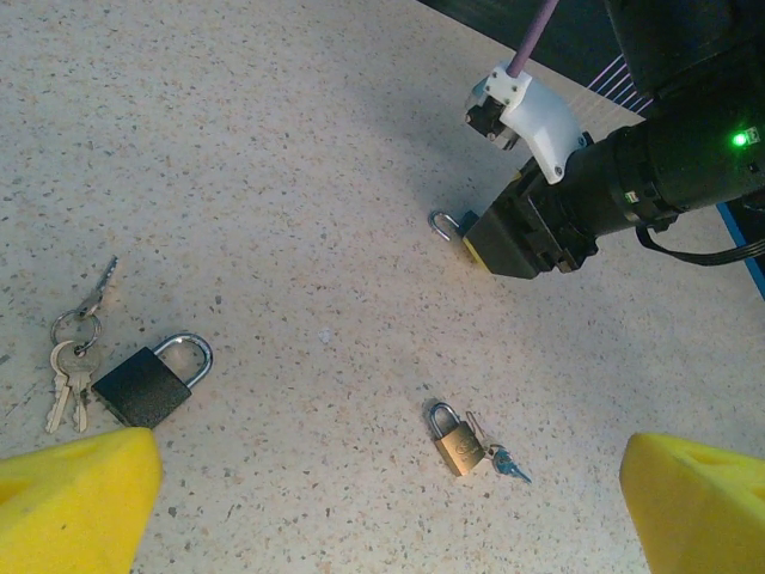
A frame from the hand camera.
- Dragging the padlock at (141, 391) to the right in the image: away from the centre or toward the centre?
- Toward the centre
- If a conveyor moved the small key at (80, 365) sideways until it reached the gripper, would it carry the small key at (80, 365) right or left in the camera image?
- Right
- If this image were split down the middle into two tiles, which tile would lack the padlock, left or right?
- Right
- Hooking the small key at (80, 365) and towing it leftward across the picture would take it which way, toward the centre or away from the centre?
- Away from the centre
